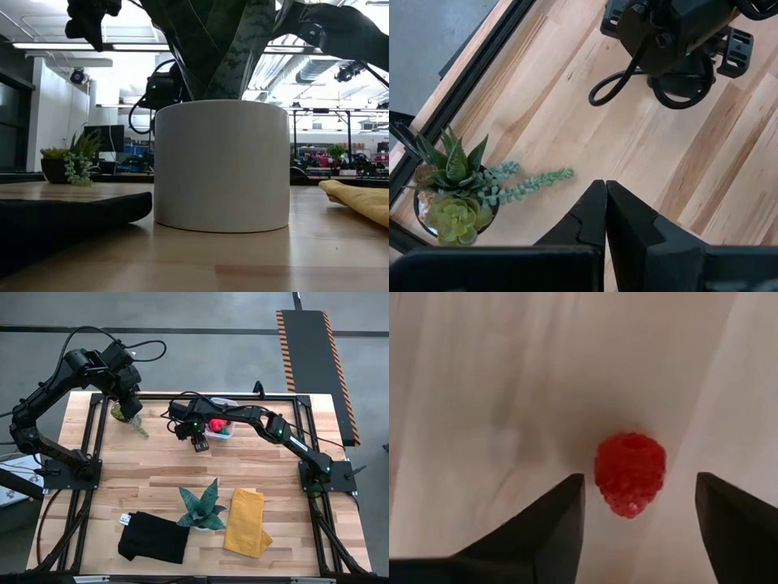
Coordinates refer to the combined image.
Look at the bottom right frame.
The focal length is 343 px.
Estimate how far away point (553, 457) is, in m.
0.119
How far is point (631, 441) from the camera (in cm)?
11.3
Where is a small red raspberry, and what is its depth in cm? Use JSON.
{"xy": [628, 473], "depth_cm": 10.8}
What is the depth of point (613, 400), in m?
0.115
